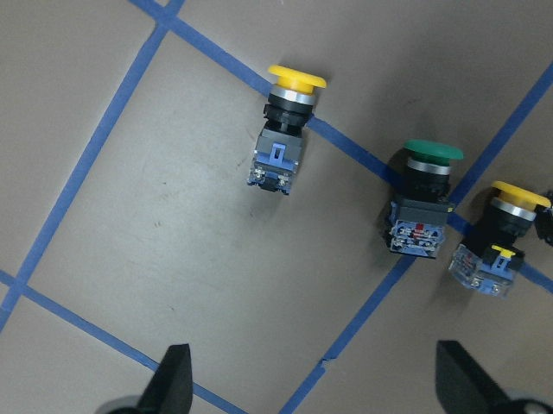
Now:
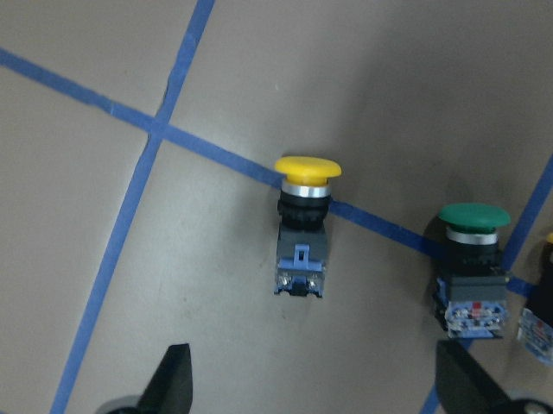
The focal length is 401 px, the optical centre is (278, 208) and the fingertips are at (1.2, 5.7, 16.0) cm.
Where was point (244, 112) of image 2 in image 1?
[248, 19]
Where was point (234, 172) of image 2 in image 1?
[229, 74]
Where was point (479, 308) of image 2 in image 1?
[420, 229]
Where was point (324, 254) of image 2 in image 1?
[297, 158]
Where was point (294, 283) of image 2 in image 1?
[266, 178]
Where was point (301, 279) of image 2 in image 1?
[273, 174]
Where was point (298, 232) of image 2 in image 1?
[278, 132]
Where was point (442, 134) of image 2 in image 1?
[423, 75]
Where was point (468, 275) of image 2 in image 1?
[417, 200]
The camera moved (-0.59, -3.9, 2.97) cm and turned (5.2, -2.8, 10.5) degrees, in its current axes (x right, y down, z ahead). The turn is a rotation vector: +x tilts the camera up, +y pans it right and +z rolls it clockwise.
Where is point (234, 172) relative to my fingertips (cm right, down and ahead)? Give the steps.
In image 1: (229, 74)
Lens distortion: small
Corrected for the turn = (229, 74) rotated by (-5.2, 2.8, -10.5) degrees = (230, 123)
Shift in y = 123 - 172 = -49 px
Pixels from centre = 123 - 208 = -85 px
Depth = (focal length · move down - pixels from centre · move ahead) / shift = (401 · (-3.9) - (-85) · 2.97) / (-49) = (-1563.9 - (-252.45)) / (-49) = -1311.45 / (-49) = 26.8 cm
Right of the camera = (x - centre x) · depth / focal length = (234 - 278) · 26.8 / 401 = -2.9 cm
Down from the camera = (y - centre y) · depth / focal length = (172 - 208) · 26.8 / 401 = -2.4 cm
Offset = (right, down, depth) - fingertips = (-2.9, -2.4, 26.8) - (1.2, 5.7, 16.0) = (-4.1, -8.1, 10.8) cm
If I closed now, would that point be between the fingertips? no
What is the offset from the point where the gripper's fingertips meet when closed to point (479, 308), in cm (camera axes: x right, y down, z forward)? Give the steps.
In image 1: (420, 229)
Lens distortion: small
Corrected for the turn = (420, 229) rotated by (-5.2, 2.8, -10.5) degrees = (448, 237)
Shift in y = 237 - 308 = -71 px
Pixels from centre = 237 - 208 = 29 px
Depth = (focal length · move down - pixels from centre · move ahead) / shift = (401 · (-3.9) - 29 · 2.97) / (-71) = (-1563.9 - 86.13) / (-71) = -1650.03 / (-71) = 23.2 cm
Right of the camera = (x - centre x) · depth / focal length = (479 - 278) · 23.2 / 401 = 11.6 cm
Down from the camera = (y - centre y) · depth / focal length = (308 - 208) · 23.2 / 401 = 5.8 cm
Offset = (right, down, depth) - fingertips = (11.6, 5.8, 23.2) - (1.2, 5.7, 16.0) = (10.4, 0.1, 7.2) cm
If I closed now, would that point be between the fingertips? no
